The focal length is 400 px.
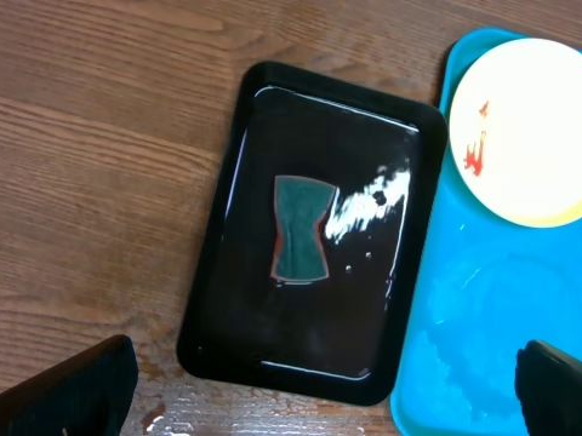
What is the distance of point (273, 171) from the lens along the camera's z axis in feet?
1.215

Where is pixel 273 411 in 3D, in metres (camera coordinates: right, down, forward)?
(-0.016, 0.178, 0.363)

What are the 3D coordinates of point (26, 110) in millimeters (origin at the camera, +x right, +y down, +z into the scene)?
(-231, -94, 366)

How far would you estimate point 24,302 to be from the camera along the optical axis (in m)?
0.360

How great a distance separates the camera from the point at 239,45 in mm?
376

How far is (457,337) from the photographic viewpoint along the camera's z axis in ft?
1.226

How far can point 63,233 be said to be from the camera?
36.3 centimetres

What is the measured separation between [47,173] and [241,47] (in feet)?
0.678

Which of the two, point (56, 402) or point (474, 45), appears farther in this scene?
point (474, 45)

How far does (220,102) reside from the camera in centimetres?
37.3

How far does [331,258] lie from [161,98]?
0.703ft

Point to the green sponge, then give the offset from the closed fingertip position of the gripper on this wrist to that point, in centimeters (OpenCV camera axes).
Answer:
(301, 230), offset (0.2, -2.2, 27.5)

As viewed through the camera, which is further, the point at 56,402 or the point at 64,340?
the point at 64,340

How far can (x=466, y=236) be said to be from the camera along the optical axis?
14.88 inches

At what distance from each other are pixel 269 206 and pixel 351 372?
17.4cm

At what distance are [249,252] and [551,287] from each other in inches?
12.09

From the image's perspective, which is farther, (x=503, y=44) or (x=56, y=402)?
(x=503, y=44)

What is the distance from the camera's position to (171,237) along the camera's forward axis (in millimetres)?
367
